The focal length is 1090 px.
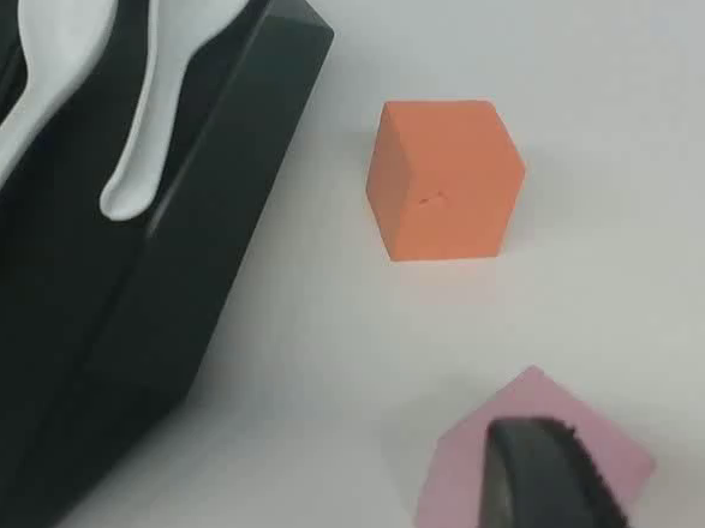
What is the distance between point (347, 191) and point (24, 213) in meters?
0.109

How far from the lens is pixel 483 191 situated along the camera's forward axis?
1.113 feet

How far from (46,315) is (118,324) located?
0.043 metres

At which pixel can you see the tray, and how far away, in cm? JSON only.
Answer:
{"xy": [190, 267], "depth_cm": 29.2}

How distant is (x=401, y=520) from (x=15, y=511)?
0.315ft

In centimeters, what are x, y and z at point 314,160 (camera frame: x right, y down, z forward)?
(-1.3, -3.7, 38.3)

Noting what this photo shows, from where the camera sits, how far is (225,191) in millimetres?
317

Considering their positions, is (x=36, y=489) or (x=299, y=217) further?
(x=299, y=217)

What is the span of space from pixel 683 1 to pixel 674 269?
0.614 ft

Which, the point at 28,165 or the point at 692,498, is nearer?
the point at 692,498

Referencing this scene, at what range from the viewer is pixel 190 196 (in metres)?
0.313

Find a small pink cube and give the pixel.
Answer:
(464, 484)

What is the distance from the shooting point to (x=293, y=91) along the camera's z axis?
0.361 meters

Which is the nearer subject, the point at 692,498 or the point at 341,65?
the point at 692,498

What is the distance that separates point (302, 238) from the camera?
352mm

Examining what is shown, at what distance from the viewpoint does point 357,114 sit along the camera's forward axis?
1.336ft

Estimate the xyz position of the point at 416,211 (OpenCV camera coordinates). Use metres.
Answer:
(0.019, -0.016, 0.339)

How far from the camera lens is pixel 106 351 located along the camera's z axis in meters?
0.266

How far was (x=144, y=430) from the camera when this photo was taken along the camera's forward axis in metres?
0.256
